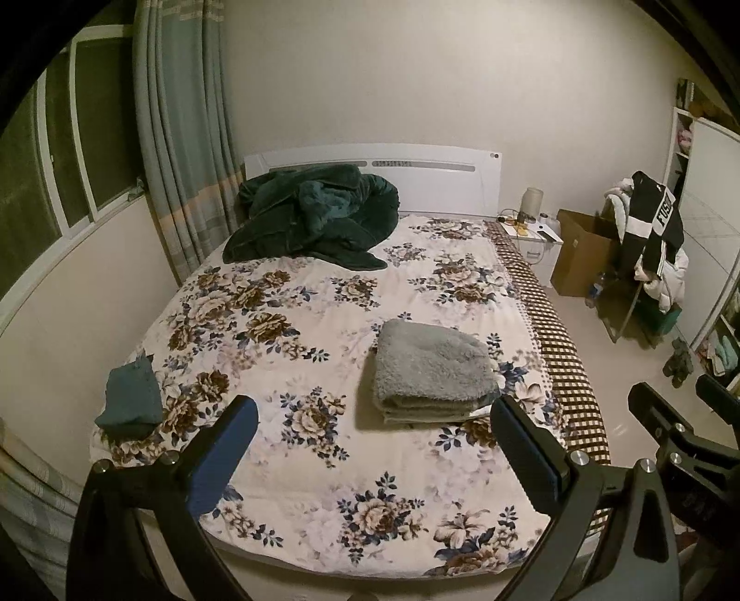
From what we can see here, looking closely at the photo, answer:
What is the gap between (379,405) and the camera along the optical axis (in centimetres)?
71.6

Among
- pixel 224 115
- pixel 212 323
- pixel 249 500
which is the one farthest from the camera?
pixel 224 115

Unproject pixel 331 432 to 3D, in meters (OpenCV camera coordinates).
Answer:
(-0.109, 0.339, 0.763)

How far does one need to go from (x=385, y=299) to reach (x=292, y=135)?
153.7 cm

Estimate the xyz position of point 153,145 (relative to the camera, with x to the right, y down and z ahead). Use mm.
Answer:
(-1183, -927, 1003)

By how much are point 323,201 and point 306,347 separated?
2.808 feet

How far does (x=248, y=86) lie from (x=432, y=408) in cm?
237.6

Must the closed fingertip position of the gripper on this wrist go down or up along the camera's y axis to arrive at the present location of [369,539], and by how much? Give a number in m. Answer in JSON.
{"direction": "down", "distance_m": 0.524}

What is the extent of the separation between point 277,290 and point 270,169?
50.06 inches

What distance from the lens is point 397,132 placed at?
173.2 cm

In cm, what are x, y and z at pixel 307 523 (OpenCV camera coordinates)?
(-15.9, 53.0, 56.9)

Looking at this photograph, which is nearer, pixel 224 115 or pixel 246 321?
pixel 246 321

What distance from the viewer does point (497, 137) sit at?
5.441 feet

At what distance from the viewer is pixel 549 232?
1867 mm

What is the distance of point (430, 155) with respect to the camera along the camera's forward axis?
5.831 ft

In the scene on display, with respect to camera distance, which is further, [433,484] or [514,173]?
[514,173]

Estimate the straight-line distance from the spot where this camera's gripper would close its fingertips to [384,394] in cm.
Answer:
59.0

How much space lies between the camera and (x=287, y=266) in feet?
4.70

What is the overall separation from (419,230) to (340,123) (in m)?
1.00

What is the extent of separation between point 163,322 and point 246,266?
0.56m

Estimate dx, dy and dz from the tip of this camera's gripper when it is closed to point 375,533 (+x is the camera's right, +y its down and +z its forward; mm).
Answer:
(15, 513, 427)

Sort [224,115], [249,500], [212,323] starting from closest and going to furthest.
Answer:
1. [249,500]
2. [212,323]
3. [224,115]

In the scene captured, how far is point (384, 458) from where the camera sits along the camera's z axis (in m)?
0.71

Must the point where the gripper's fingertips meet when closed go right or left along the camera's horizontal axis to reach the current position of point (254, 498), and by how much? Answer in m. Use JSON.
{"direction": "left", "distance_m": 0.309}

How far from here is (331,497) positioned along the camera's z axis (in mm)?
627

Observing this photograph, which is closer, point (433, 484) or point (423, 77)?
point (433, 484)

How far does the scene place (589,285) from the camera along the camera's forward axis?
188.6 centimetres
